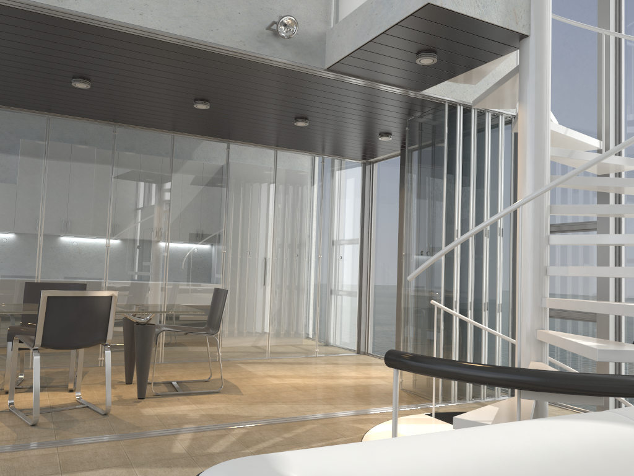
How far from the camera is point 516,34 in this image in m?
3.57

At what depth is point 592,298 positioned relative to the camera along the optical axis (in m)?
4.65

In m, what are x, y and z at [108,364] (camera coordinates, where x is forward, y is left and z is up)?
(4.10, 1.56, -0.94)

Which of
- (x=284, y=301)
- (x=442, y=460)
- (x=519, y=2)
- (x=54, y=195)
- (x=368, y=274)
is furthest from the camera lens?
(x=368, y=274)

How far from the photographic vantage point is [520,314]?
266 cm

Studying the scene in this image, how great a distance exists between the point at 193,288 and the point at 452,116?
3.53 meters

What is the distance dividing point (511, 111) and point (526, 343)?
8.67ft

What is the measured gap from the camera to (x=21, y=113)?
5.76 m

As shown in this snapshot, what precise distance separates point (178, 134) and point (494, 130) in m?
3.57

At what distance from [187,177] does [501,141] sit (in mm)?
3561

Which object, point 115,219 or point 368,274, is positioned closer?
point 115,219

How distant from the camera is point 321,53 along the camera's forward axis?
429 centimetres

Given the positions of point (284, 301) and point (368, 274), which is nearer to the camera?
point (284, 301)

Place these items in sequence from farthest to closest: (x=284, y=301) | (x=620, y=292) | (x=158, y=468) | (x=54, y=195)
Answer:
(x=284, y=301), (x=54, y=195), (x=620, y=292), (x=158, y=468)

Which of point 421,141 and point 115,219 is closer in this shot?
point 421,141

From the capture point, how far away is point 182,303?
647 centimetres

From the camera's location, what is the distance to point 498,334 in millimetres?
4501

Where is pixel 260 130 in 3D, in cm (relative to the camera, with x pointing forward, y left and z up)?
(624, 64, 122)

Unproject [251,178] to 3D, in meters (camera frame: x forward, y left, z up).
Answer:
(6.92, 0.83, 0.75)

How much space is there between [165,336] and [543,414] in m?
4.34

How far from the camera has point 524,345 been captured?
348 centimetres

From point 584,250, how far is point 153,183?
4.57 metres

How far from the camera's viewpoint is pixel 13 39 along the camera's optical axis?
155 inches
